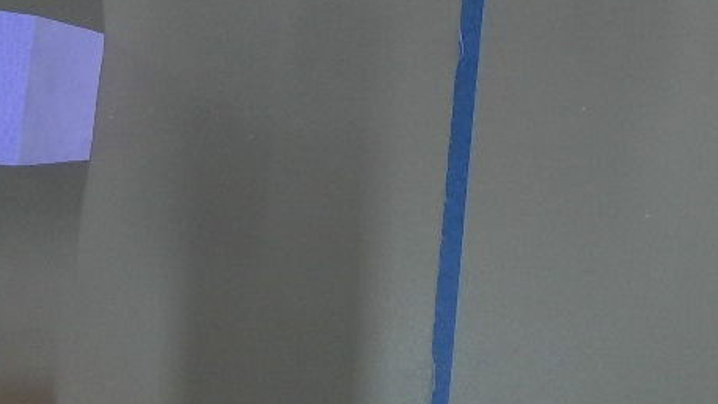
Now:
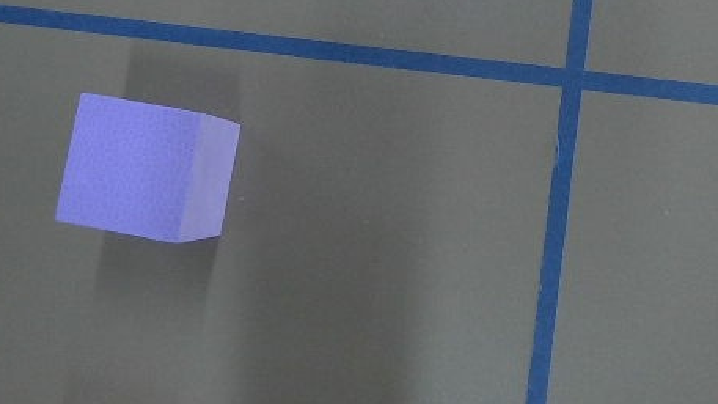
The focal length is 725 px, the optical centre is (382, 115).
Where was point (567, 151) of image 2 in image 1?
[472, 46]
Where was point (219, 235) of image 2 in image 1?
[87, 157]
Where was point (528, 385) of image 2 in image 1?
[435, 306]
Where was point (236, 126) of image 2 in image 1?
[97, 35]
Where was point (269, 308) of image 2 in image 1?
[149, 237]
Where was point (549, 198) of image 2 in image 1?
[452, 100]
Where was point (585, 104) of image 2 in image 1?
out of view
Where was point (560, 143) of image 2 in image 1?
[463, 38]
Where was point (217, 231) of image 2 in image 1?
[83, 154]
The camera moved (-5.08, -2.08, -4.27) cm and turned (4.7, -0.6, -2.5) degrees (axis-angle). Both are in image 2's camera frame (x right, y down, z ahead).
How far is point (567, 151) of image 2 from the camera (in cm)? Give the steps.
In image 1: (472, 46)
Lens distortion: small
Without the rotation = (472, 46) rotated by (-4.7, 0.6, 2.5) degrees = (481, 110)
Parallax in x = 481 - 567 = -86 px
Pixels from centre = 481 - 382 = 99 px
Depth = (focal length * move right - pixels from centre * move ahead) / parallax = (725 * (-5.08) - 99 * (-4.27)) / (-86) = (-3683 - (-422.73)) / (-86) = -3260.27 / (-86) = 37.9 cm
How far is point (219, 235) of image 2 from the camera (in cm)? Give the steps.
In image 1: (87, 157)
Lens distortion: small
Without the rotation = (87, 157) rotated by (-4.7, 0.6, 2.5) degrees = (91, 204)
Parallax in x = 91 - 219 = -128 px
Pixels from centre = 91 - 382 = -291 px
Depth = (focal length * move right - pixels from centre * move ahead) / parallax = (725 * (-5.08) - (-291) * (-4.27)) / (-128) = (-3683 - 1242.57) / (-128) = -4925.57 / (-128) = 38.5 cm
